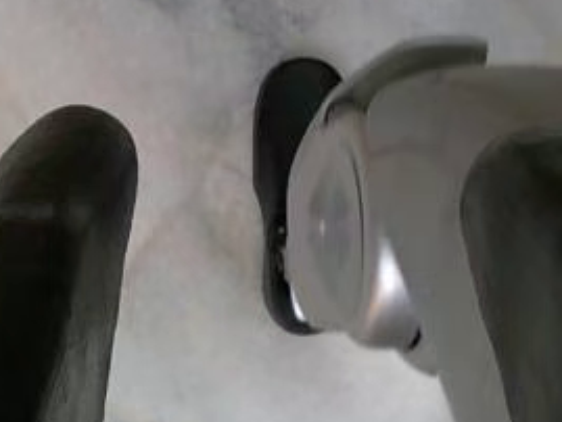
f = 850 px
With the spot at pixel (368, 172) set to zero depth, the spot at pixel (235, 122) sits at 326 millimetres.
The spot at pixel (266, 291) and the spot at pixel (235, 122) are 124 millimetres apart.
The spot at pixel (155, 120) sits 600 millimetres from the camera.
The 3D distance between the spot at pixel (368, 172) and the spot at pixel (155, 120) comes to 348 millimetres.
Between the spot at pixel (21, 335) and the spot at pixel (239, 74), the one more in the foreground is the spot at pixel (21, 335).
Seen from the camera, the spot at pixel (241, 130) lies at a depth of 605 millimetres.
